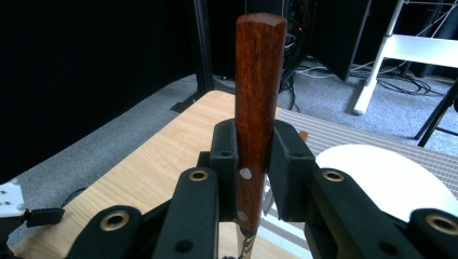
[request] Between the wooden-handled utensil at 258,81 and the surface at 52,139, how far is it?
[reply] 1.30 metres
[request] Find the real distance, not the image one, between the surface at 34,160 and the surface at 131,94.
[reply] 0.55 metres
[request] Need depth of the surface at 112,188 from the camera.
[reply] 0.40 metres
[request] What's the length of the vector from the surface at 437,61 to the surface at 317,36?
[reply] 0.78 metres
